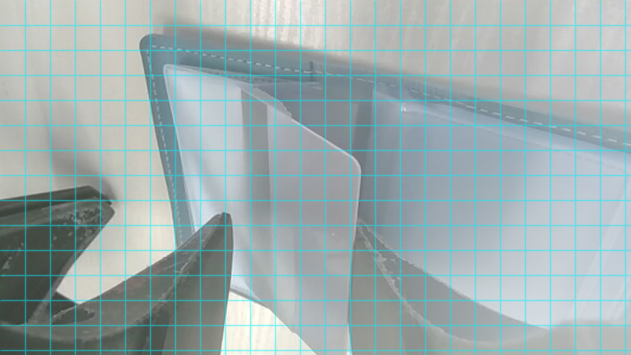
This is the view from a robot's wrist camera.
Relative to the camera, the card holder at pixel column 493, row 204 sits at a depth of twelve centimetres.
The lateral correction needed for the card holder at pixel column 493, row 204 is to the right.
